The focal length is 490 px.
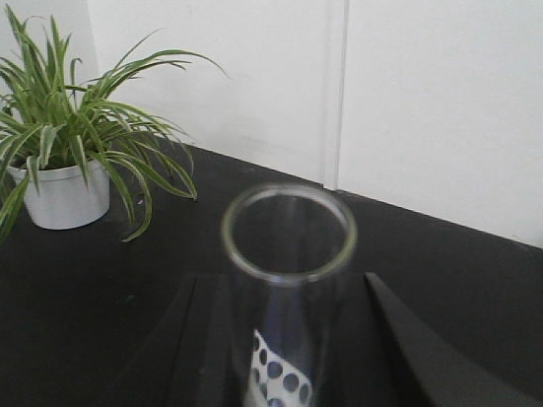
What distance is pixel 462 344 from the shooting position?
0.651m

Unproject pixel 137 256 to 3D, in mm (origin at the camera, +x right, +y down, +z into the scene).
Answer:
(-222, 88, 817)

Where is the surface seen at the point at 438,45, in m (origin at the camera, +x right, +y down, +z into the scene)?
(0.274, -0.260, 0.791)

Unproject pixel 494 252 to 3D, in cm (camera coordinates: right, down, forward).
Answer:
(37.5, 8.3, 82.5)

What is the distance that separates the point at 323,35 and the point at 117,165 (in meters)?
0.536

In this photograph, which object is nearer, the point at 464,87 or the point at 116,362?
the point at 116,362

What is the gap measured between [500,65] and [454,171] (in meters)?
0.199

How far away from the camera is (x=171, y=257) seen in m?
0.815

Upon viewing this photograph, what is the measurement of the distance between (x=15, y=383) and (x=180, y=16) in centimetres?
79.4

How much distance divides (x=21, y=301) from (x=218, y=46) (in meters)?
0.630

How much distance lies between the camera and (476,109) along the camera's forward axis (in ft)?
2.626

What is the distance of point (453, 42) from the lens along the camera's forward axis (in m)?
0.776

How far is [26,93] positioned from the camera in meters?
0.835

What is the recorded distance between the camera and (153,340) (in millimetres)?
93

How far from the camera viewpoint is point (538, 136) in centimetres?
76.5

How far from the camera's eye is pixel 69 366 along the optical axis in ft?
2.043

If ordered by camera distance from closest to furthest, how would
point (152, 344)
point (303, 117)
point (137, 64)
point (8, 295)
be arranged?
point (152, 344) → point (8, 295) → point (137, 64) → point (303, 117)

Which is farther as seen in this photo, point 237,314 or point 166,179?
point 166,179

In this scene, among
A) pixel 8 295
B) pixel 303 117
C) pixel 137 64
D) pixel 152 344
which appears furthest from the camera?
pixel 303 117

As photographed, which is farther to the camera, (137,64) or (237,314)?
(137,64)

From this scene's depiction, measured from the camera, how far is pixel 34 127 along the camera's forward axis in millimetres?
764

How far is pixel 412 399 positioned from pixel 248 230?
0.147 feet

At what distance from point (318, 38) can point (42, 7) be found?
0.688 metres
